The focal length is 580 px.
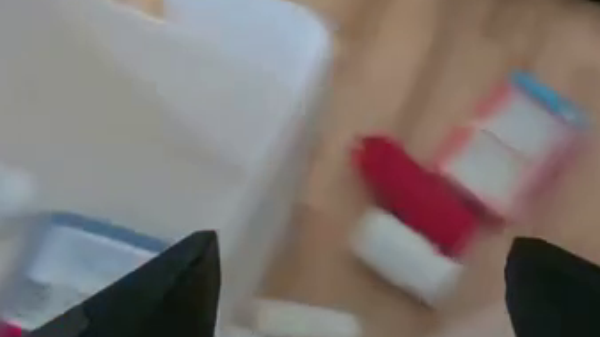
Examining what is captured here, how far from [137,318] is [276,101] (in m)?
0.29

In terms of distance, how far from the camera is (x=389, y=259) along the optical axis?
0.42m

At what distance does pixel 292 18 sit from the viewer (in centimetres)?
29.1

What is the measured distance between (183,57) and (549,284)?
1.033 ft

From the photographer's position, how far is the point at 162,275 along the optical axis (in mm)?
85

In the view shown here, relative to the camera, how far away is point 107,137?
48.3 centimetres

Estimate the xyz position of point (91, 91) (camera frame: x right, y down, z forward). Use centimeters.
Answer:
(-16.7, -6.2, 46.2)

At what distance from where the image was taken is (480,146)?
49.5 cm

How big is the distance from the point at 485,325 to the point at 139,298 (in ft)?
1.31

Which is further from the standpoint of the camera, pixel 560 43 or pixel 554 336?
pixel 560 43

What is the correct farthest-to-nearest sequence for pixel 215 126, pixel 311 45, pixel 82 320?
pixel 215 126 > pixel 311 45 > pixel 82 320

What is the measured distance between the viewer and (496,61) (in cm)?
54.1

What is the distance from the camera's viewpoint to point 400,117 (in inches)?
20.26

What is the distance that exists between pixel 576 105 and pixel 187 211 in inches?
14.11

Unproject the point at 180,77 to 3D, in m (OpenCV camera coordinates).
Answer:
(-0.081, -0.062, 0.390)

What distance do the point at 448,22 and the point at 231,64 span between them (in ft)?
0.97

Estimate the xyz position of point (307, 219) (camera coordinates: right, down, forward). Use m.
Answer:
(0.007, 0.041, 0.471)

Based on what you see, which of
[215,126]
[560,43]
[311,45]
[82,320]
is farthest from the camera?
[560,43]

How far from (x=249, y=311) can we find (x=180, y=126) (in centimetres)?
15.1

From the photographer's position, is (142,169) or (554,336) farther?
(142,169)

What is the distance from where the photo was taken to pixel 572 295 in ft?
0.27

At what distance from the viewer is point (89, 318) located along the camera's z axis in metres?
0.07
